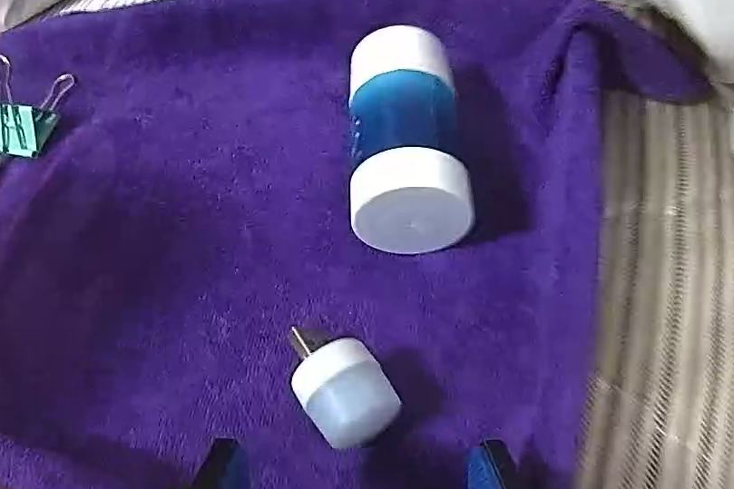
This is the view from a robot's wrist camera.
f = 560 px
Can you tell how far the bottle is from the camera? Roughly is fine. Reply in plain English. The picture puts the bottle at a depth of 155mm.
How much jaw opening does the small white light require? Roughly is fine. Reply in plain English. Width-wise, the small white light comes in at 23mm.
